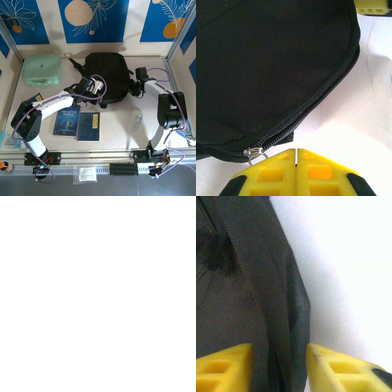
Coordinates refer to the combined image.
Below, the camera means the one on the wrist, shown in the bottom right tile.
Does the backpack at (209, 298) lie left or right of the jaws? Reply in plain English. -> Compared with the jaws, the backpack at (209, 298) is off to the left.
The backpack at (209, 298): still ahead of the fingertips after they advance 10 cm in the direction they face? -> no
